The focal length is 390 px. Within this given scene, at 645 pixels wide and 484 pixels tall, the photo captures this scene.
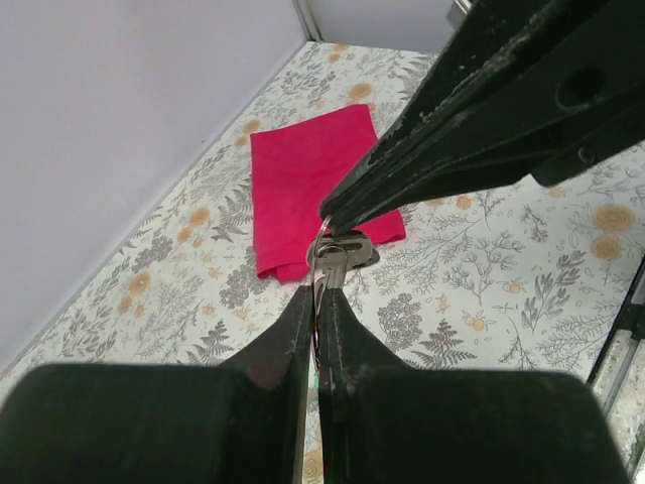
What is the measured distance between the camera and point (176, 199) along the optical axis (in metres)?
0.727

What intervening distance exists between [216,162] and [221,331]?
0.348 metres

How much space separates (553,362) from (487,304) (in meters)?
0.085

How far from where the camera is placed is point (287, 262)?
20.75 inches

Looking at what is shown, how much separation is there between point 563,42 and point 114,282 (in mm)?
718

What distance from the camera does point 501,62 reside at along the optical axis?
0.095m

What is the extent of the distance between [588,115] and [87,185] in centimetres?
72.9

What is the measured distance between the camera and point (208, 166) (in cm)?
74.4

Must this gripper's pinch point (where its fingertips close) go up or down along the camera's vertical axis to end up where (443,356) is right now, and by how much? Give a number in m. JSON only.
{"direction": "down", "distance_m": 0.098}

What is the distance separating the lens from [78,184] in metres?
0.646

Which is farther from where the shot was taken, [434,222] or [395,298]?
[434,222]

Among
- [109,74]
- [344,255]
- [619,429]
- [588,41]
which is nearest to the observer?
[588,41]

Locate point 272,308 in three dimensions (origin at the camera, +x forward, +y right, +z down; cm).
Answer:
(52.7, -7.1, 8.1)

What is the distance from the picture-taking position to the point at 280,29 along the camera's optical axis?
0.833 m

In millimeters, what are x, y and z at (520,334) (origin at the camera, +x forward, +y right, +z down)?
(405, 203, 90)

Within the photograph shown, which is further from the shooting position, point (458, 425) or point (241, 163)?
point (241, 163)

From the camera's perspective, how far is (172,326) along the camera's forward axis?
571mm

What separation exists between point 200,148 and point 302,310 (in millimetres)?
748

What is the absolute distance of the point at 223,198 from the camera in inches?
26.79

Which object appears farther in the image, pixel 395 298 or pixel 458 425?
pixel 395 298

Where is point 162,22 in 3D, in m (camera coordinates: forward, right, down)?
(0.652, -0.273, -0.378)

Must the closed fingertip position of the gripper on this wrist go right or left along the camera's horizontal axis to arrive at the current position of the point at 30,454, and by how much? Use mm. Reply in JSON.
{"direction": "left", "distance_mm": 18}

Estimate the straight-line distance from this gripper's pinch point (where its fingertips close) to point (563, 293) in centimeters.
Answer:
36.7

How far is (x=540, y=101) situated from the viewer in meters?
0.093

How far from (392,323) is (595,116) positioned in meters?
0.370

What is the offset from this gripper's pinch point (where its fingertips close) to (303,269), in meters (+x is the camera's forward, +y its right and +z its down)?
(0.376, -0.025, 0.011)

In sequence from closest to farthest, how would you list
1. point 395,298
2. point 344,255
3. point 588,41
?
point 588,41 → point 344,255 → point 395,298
